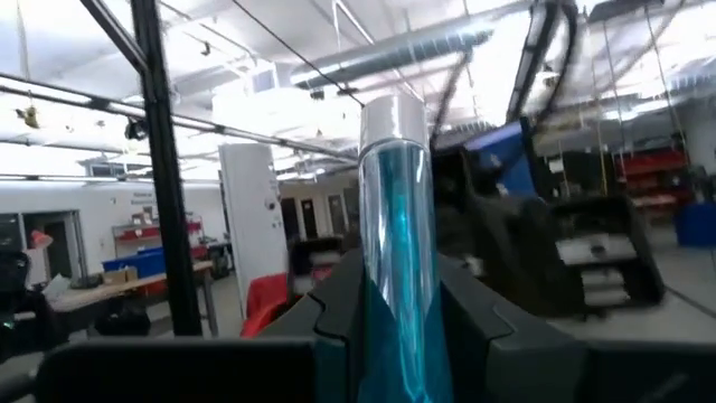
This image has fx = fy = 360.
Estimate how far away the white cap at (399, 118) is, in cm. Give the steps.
Actual size ≈ 1.9 cm
Edges: (361, 123), (425, 116)
Size in pixels = sqrt((425 - 361)^2 + (123 - 116)^2) = 64 px
Distance = focal length * actual size / size in pixels = 360 * 1.9 / 64 = 10.7 cm
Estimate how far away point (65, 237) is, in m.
4.85
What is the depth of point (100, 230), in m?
5.03
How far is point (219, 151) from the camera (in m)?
4.38
